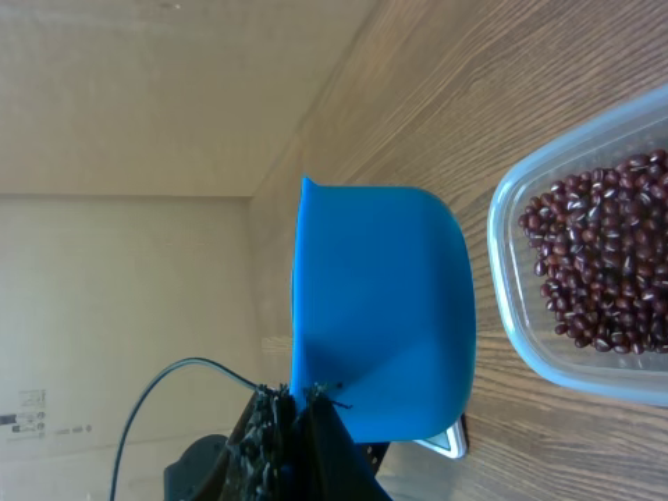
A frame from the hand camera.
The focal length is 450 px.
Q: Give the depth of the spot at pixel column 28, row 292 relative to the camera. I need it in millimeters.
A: Somewhere near 978 millimeters.
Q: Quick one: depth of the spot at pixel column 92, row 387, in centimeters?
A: 103 centimeters from the camera.
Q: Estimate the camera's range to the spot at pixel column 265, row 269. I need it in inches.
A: It's 43 inches away.
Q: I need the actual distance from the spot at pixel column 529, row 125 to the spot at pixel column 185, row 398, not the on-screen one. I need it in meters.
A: It comes to 1.05 meters.
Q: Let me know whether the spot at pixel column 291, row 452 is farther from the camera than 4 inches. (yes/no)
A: No.
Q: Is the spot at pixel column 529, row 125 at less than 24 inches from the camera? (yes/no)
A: Yes.
